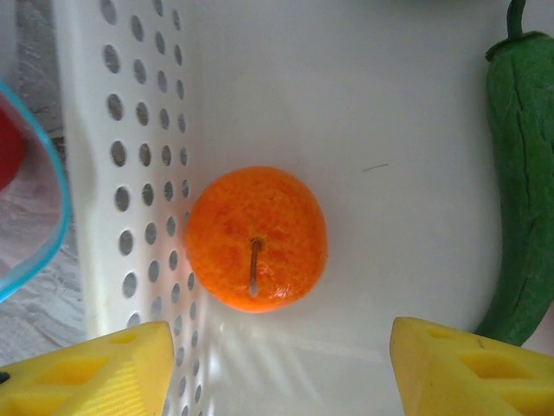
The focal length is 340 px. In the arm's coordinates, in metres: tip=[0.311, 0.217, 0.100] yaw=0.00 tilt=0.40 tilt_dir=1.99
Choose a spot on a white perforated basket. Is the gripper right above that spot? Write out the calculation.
White perforated basket: pixel (130, 173)
Going straight down, the gripper lands at: (298, 290)
Gap right in the picture ≈ -0.053 m
Gap up in the picture ≈ 0.046 m
Picture right, in the arm's axes = (cos(yaw), sin(yaw)) = (cos(0.00), sin(0.00)) = (1.000, 0.000)
Picture up, in the arm's axes = (-sin(yaw), cos(yaw)) = (0.000, 1.000)
Move = gap right × picture right + gap up × picture up = -0.053 × (1.000, 0.000) + 0.046 × (0.000, 1.000) = (-0.053, 0.046) m
New position = tip + move = (0.311, 0.217) + (-0.053, 0.046) = (0.258, 0.263) m
Length of the move = √((-0.053)² + 0.046²) = 0.070 m
Lined up (within 0.02 m)? 0.070 ≥ 0.02, so no
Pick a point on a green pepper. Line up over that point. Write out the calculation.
Green pepper: pixel (524, 173)
Going straight down, the gripper lands at: (298, 290)
Gap right in the picture ≈ 0.088 m
Gap up in the picture ≈ 0.044 m
Picture right, in the arm's axes = (cos(yaw), sin(yaw)) = (cos(0.00), sin(0.00)) = (1.000, 0.000)
Picture up, in the arm's axes = (-sin(yaw), cos(yaw)) = (0.000, 1.000)
Move = gap right × picture right + gap up × picture up = 0.088 × (1.000, 0.000) + 0.044 × (0.000, 1.000) = (0.088, 0.044) m
New position = tip + move = (0.311, 0.217) + (0.088, 0.044) = (0.399, 0.261) m
Length of the move = √(0.088² + 0.044²) = 0.098 m
Lined up to begin with (within 0.02 m)? 0.098 ≥ 0.02, so no
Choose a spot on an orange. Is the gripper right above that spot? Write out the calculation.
Orange: pixel (257, 238)
Going straight down, the gripper lands at: (298, 290)
Gap right in the picture ≈ -0.014 m
Gap up in the picture ≈ 0.021 m
Picture right, in the arm's axes = (cos(yaw), sin(yaw)) = (cos(0.00), sin(0.00)) = (1.000, 0.000)
Picture up, in the arm's axes = (-sin(yaw), cos(yaw)) = (0.000, 1.000)
Move = gap right × picture right + gap up × picture up = -0.014 × (1.000, 0.000) + 0.021 × (0.000, 1.000) = (-0.014, 0.021) m
New position = tip + move = (0.311, 0.217) + (-0.014, 0.021) = (0.297, 0.238) m
Length of the move = √((-0.014)² + 0.021²) = 0.025 m
Lined up (within 0.02 m)? 0.025 ≥ 0.02, so no
